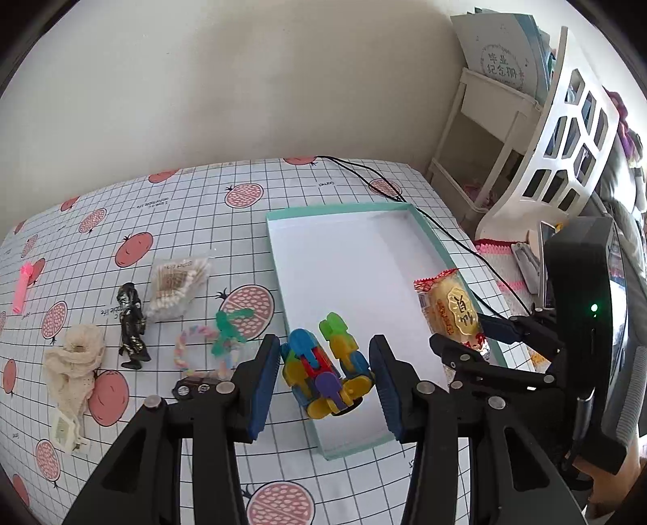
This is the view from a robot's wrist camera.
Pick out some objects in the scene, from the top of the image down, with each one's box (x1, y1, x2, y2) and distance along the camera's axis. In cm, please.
white shallow box: [267, 203, 455, 459], 32.2 cm
wrapped snack: [414, 269, 486, 352], 18.0 cm
black figurine: [116, 282, 151, 370], 20.8 cm
green plastic toy: [211, 308, 254, 357], 23.0 cm
beaded bracelet: [174, 325, 220, 376], 22.8 cm

